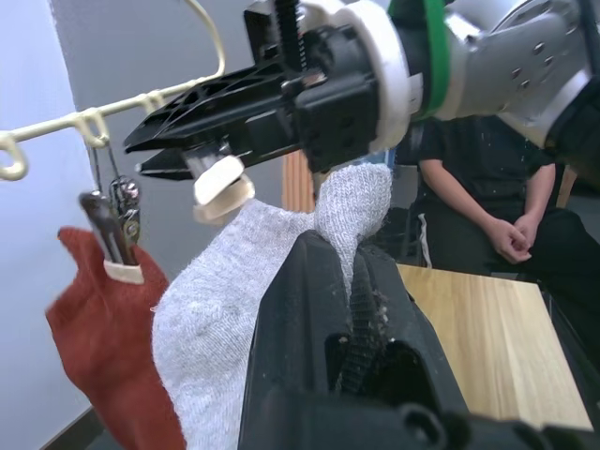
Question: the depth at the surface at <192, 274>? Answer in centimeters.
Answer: 11.6 centimeters

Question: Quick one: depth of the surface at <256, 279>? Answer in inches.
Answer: 4.1 inches

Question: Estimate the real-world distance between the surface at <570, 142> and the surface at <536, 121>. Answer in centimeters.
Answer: 2.1 centimeters

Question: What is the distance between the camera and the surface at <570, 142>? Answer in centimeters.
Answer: 19.4 centimeters

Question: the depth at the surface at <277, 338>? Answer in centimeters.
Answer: 6.3 centimeters

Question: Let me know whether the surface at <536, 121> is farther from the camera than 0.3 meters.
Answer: no

